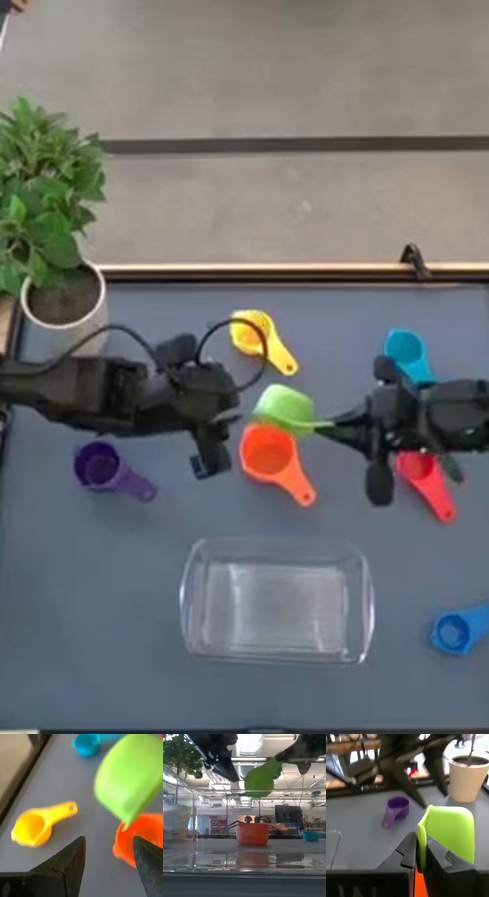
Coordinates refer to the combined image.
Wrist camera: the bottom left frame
Input: How far must the end effector move forward until its tips are level with the orange cup at (149, 835)?
a) 20.6 centimetres
b) 32.6 centimetres
c) 51.7 centimetres
d) 13.0 centimetres
Output: d
Input: what's the side-to-side gap from the fingers to the orange cup at (149, 835)
a) 8.0 centimetres to the left
b) 8.0 centimetres to the right
Output: b
